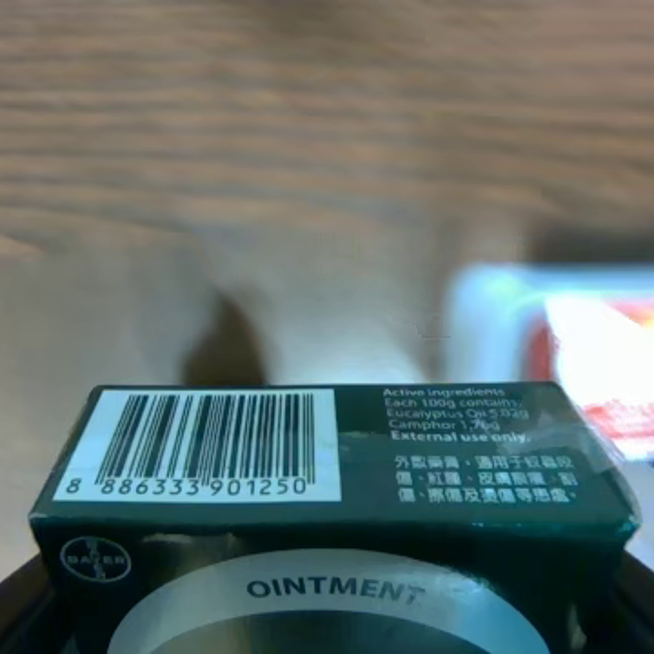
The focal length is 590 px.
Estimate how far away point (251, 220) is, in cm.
28.1
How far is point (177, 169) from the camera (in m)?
0.273
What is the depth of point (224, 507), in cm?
6.1
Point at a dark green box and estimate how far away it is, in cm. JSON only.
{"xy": [306, 518], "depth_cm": 5.9}
